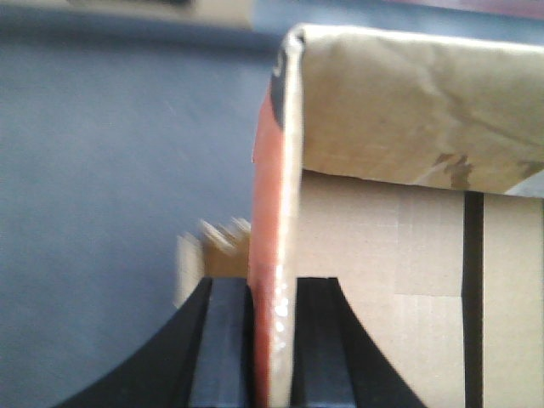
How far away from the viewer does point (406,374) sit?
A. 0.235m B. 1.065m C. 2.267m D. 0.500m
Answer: A.
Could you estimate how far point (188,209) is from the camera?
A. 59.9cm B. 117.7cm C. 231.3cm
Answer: A.
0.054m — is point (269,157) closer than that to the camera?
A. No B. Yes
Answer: A.
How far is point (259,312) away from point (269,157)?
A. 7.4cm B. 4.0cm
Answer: B.
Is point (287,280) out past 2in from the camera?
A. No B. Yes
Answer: B.
